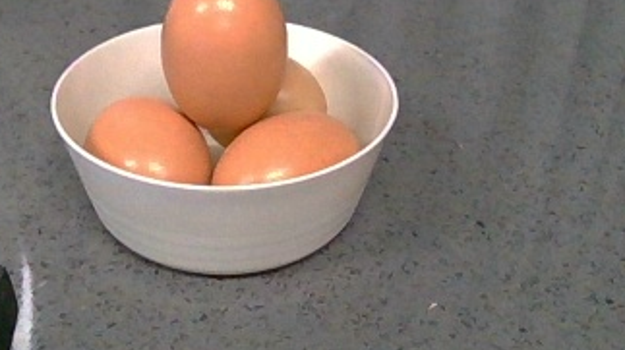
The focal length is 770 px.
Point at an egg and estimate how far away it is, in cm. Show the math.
Position in the image: (140, 134)
Opposite edges: (93, 123), (209, 152)
Size in pixels = sqrt((209 - 93)**2 + (152 - 123)**2) = 120 px
Real size ~ 4.2 cm
Depth = focal length * real size / size in pixels = 770 * 4.2 / 120 = 26.9 cm
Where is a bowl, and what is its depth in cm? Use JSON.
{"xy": [192, 227], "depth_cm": 23.6}
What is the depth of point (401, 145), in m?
0.329
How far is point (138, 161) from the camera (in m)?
0.248
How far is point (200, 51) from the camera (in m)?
0.252
